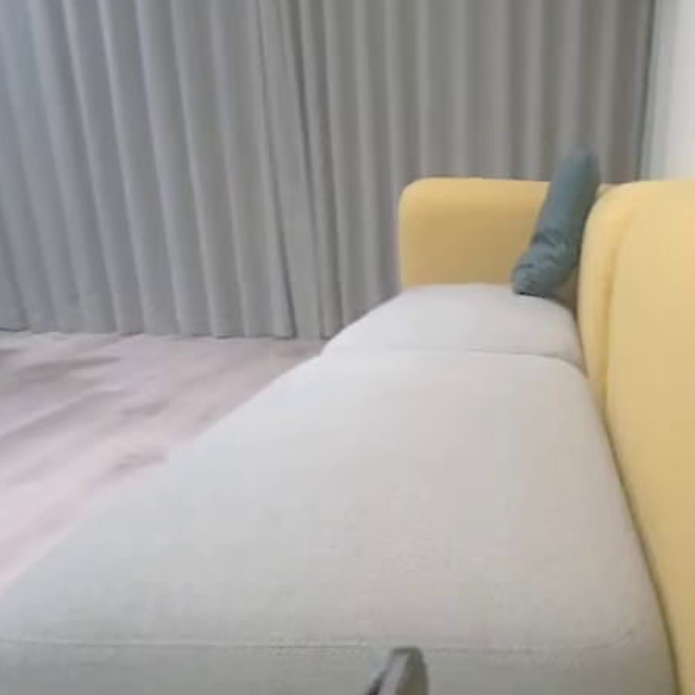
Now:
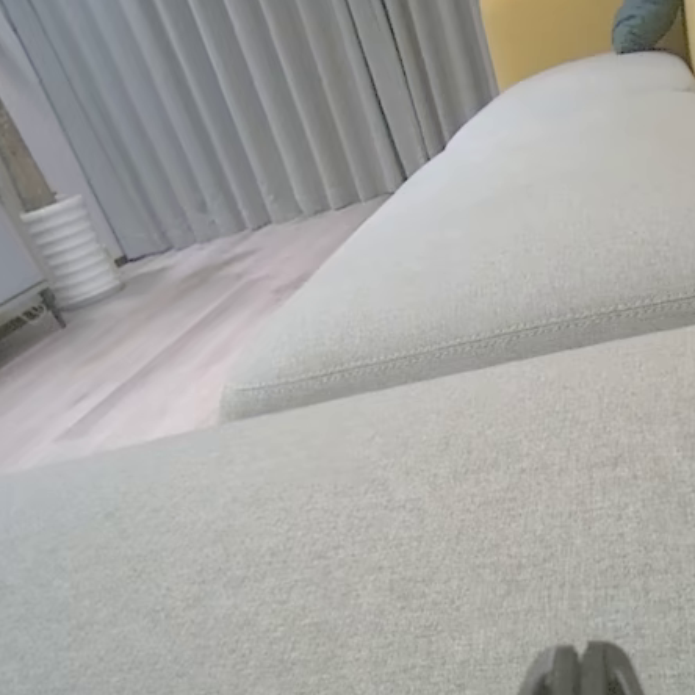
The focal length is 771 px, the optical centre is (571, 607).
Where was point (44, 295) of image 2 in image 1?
out of view
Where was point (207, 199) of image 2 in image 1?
[81, 293]
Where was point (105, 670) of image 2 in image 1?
out of view
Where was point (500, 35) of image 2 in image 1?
[410, 240]
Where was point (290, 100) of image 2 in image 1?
[195, 230]
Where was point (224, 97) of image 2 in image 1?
[127, 208]
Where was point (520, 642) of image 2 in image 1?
out of view
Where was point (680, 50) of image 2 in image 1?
[570, 304]
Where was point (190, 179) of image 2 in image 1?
[68, 271]
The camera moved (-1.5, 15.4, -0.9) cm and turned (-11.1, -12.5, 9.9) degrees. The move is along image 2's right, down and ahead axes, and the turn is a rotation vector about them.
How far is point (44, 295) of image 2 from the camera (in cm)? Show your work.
Match in image 1: out of view, so can't triangulate
Estimated depth ≈ 289.4 cm
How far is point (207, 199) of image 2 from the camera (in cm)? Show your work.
Match in image 1: (81, 293)
Lens distortion: too large to triangulate
Estimated depth ≈ 356.2 cm
